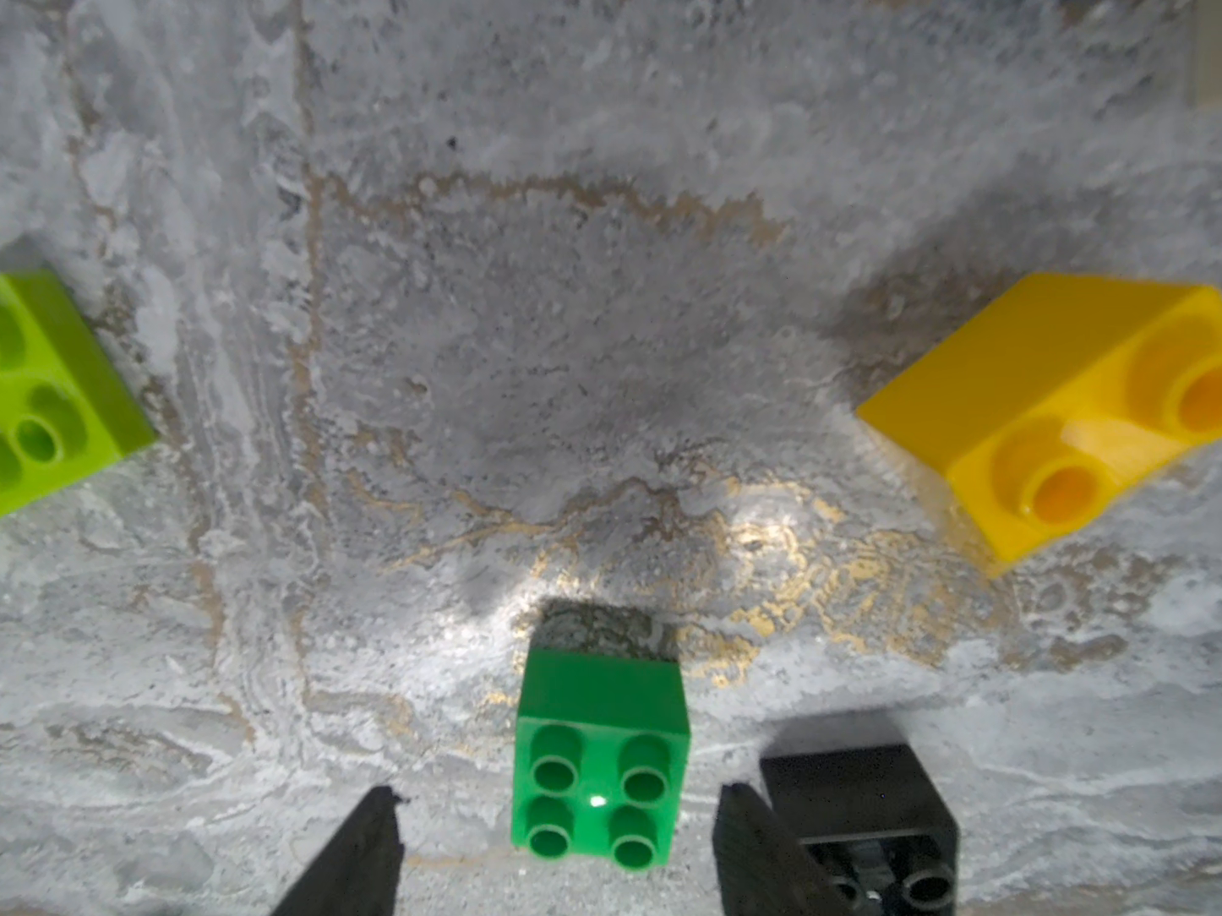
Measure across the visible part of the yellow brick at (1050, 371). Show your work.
Physical size: about 3.3 cm
Opposite edges: (1002, 294), (1126, 491)
Size in pixels = sqrt((1126 - 1002)^2 + (491 - 294)^2) = 233 px
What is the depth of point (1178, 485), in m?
0.10
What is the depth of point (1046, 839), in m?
0.13
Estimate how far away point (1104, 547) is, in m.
0.10
